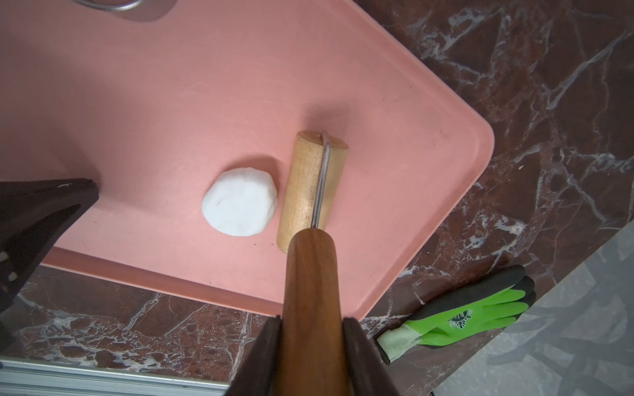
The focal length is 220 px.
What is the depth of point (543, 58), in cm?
19.4
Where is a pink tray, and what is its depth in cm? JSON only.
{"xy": [139, 106], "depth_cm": 15.7}
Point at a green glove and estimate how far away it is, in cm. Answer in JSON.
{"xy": [485, 306], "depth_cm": 31.9}
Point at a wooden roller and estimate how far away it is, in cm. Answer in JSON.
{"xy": [298, 205], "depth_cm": 16.4}
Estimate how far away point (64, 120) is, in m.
0.153
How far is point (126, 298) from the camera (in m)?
0.230
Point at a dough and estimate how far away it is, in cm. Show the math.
Pixel: (241, 197)
Edge pixels: (202, 201), (276, 201)
Size in pixels = 276 − 202 = 74 px
Physical size ≈ 6.1 cm
Depth = focal length × physical size ÷ size in pixels = 220 × 6.1 ÷ 74 = 18.1 cm
